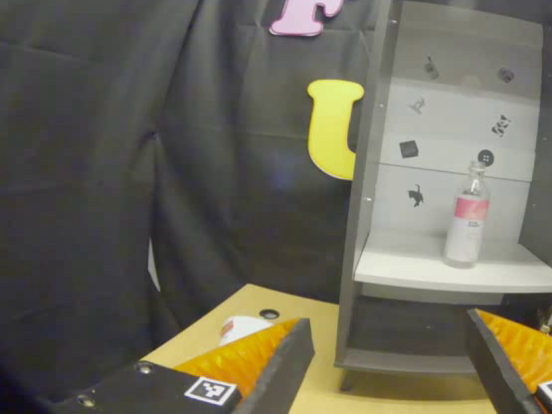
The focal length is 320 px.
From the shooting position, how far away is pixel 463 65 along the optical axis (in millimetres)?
575

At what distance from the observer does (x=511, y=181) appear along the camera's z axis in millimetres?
591

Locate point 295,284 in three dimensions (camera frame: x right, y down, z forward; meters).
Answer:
(0.053, 0.295, 1.053)

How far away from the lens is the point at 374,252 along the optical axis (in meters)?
0.578

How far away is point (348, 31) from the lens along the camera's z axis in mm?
859

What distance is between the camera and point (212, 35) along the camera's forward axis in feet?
3.247

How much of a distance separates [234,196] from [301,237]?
26.9 centimetres

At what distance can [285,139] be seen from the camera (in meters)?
0.960

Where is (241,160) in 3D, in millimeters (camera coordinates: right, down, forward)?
(-117, -164, 1027)

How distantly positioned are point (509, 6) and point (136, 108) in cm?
113.6

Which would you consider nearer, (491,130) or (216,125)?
(491,130)

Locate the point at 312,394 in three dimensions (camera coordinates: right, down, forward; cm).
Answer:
(3.2, 47.1, 59.0)

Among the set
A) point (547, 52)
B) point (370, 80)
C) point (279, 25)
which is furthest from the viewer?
point (279, 25)

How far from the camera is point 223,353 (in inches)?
4.85

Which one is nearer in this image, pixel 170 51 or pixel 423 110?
pixel 423 110

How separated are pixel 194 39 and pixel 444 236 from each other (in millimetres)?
1104

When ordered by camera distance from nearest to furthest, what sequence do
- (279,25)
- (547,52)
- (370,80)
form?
(370,80)
(547,52)
(279,25)

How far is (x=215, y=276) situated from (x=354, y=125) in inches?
30.23

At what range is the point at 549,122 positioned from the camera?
469 mm

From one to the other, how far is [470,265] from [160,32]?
1.231 meters

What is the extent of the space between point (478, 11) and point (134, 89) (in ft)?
3.538

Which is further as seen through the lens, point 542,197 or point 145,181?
point 145,181

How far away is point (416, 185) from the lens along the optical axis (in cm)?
68.5
